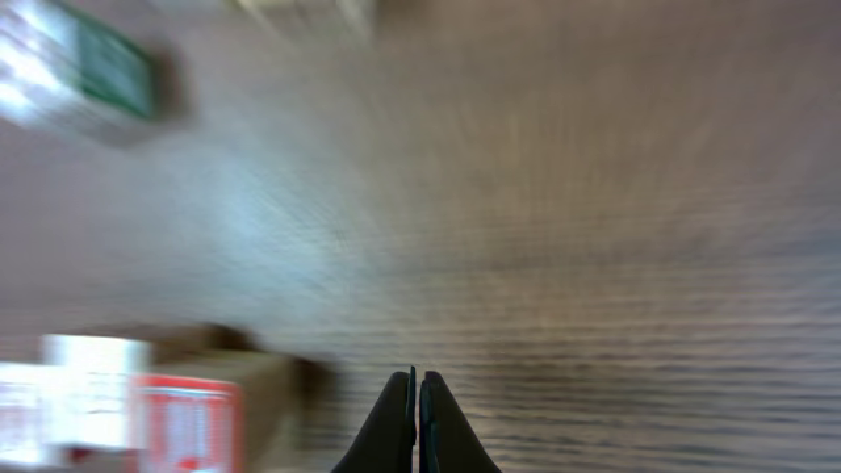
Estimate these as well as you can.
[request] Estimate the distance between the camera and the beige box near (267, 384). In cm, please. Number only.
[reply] 11.9
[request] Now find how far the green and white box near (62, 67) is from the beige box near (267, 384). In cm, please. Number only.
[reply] 11.3
